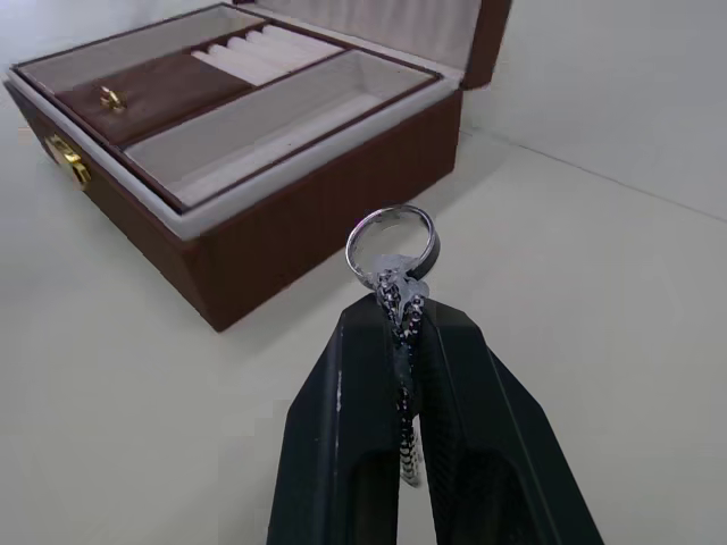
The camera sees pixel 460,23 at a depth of 9.2 inches.
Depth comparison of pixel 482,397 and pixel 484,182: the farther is pixel 484,182.
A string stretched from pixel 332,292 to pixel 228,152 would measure 3.5 inches.
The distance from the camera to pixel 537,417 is 2.5 inches.
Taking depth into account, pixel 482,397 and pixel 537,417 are 0.3 inches apart.
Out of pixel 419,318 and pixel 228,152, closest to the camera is pixel 419,318.
